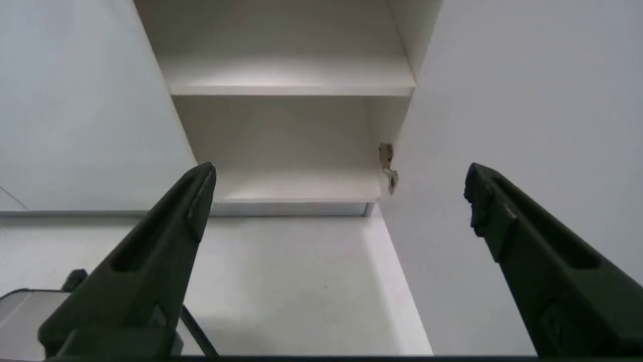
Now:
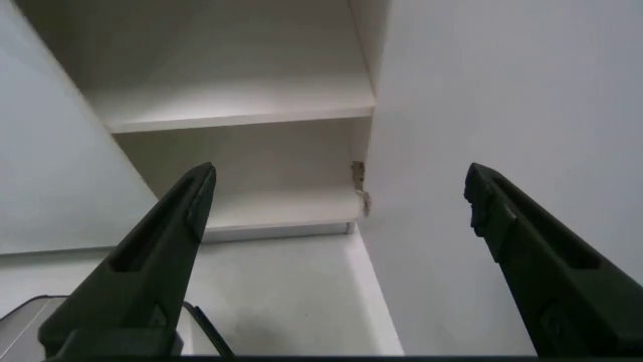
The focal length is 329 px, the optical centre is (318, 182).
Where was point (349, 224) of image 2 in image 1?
[368, 205]
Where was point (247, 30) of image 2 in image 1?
[292, 14]
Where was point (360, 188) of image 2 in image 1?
[387, 167]
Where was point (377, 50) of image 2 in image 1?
[422, 35]
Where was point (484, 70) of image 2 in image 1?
[540, 37]
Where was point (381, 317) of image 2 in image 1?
[395, 293]
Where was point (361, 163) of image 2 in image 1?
[389, 145]
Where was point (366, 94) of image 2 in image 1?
[405, 75]
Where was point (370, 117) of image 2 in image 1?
[408, 97]
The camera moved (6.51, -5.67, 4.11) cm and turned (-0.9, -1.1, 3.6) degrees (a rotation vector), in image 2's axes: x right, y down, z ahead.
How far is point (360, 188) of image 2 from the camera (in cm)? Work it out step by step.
Match in image 1: (387, 167)
Lens distortion: small
Without the rotation = (387, 167) rotated by (0.9, 1.1, -3.6) degrees = (392, 157)
Shift in x = 392 - 360 = 32 px
Pixels from centre = 392 - 318 = 74 px
Depth = (focal length × move right - pixels from centre × move ahead) / shift = (329 × 6.51 - 74 × 4.11) / 32 = (2141.79 - 304.14) / 32 = 1837.65 / 32 = 57.4 cm
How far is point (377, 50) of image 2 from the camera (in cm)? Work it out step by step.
Match in image 1: (422, 35)
Lens distortion: small
Without the rotation = (422, 35) rotated by (0.9, 1.1, -3.6) degrees = (420, 21)
Shift in x = 420 - 377 = 43 px
Pixels from centre = 420 - 318 = 102 px
Depth = (focal length × move right - pixels from centre × move ahead) / shift = (329 × 6.51 - 102 × 4.11) / 43 = (2141.79 - 419.22) / 43 = 1722.57 / 43 = 40.1 cm
